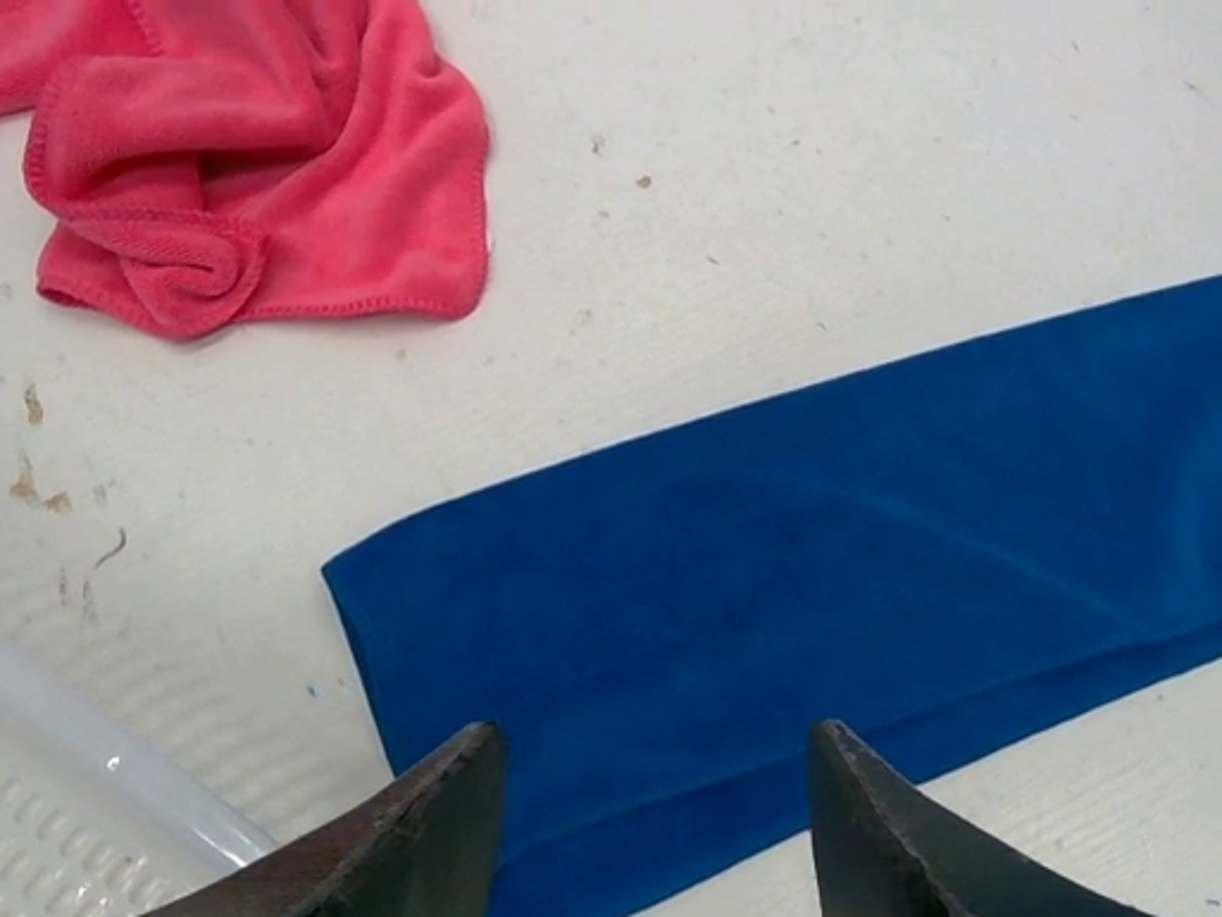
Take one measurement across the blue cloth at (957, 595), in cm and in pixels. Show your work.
True size ≈ 15.7 cm
Edges: (878, 366), (1008, 742)
Size in the image = √((1008 - 878)² + (742 - 366)²) = 398 px
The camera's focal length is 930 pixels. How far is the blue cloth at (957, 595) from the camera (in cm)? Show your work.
Distance from the camera = focal length · true size / size in the image = 930 · 15.7 / 398 = 36.7 cm
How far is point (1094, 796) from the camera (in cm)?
34.5
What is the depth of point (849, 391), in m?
0.375
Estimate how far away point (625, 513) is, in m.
0.351
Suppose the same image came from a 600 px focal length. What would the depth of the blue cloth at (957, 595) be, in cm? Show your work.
Distance from the camera = focal length · true size / size in the image = 600 · 15.7 / 398 = 23.7 cm
